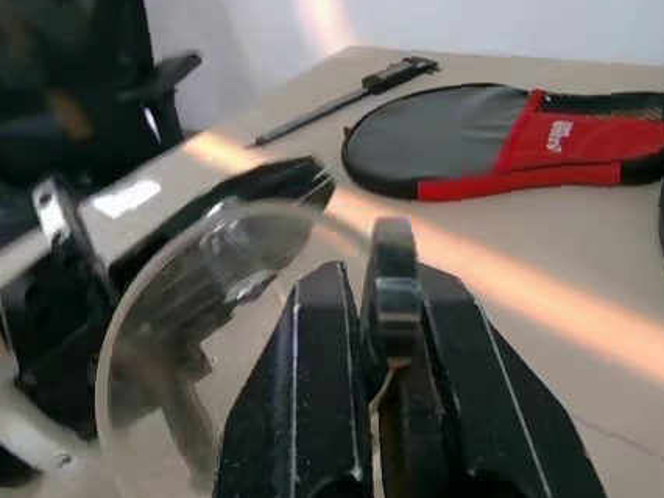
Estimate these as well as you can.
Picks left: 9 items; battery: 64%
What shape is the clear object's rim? The rim is round.
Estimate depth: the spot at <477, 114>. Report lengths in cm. About 55.1 centimetres from the camera.
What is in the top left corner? It is a black office chair.
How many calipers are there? Just one.
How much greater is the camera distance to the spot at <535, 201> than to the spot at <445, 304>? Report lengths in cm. About 37.6 centimetres further away.
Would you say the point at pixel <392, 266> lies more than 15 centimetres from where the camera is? no
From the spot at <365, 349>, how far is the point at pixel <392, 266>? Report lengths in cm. That's roughly 1.0 centimetres.
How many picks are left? 9 items
